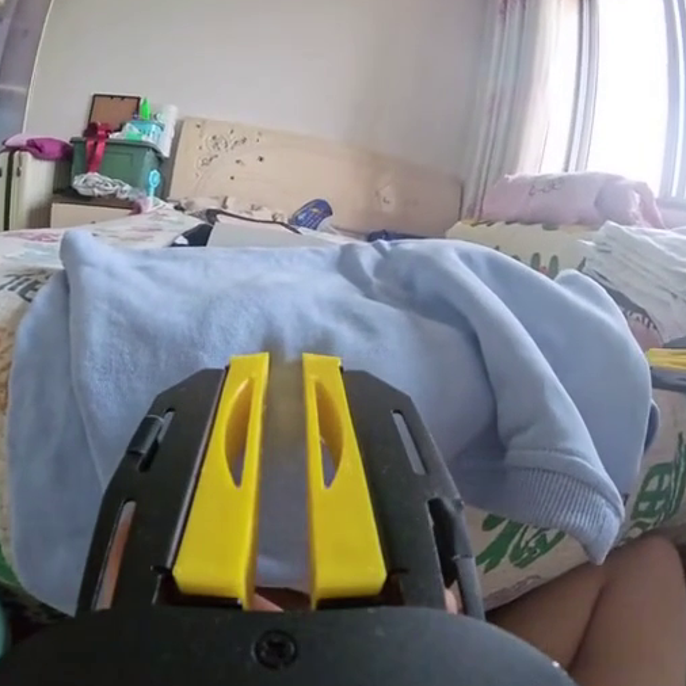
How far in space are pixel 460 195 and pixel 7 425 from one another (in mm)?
2998

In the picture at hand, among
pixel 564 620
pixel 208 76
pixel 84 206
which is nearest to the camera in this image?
pixel 564 620

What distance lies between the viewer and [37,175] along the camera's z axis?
1600 mm

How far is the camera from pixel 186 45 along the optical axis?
6.359 feet

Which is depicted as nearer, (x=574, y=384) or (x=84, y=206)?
(x=574, y=384)

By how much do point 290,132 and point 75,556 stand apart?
2.643 metres

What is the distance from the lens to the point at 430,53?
230.3cm

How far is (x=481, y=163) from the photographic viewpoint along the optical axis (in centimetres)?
229.9

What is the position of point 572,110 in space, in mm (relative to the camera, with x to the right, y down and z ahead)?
(1451, -1399, 1877)

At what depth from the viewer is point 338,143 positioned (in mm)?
2400

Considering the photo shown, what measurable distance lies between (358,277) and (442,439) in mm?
163

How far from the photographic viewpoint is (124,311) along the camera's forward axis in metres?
0.177

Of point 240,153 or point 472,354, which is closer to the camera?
point 472,354

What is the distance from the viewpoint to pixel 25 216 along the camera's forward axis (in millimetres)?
1609

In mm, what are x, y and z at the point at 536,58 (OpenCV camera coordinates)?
(1191, -1640, 1741)

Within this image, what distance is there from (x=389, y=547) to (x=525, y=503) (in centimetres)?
12.1

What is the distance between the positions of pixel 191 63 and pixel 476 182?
2047 mm

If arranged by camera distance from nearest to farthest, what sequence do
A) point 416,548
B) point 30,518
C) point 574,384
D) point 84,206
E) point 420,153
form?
point 416,548, point 30,518, point 574,384, point 84,206, point 420,153

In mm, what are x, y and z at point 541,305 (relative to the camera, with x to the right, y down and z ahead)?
(151, -28, 271)

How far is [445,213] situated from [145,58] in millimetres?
2375

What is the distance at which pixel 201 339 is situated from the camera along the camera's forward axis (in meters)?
0.172

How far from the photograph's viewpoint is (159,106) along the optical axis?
79.38 inches

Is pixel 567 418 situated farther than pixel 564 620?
No
